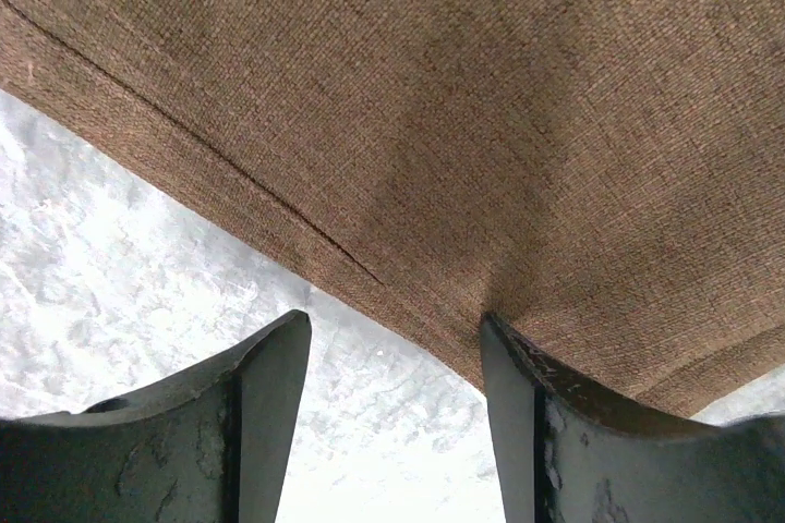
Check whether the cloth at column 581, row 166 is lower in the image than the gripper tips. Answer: no
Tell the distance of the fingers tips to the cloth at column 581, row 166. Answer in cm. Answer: 7.2 cm
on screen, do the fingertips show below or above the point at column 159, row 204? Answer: below
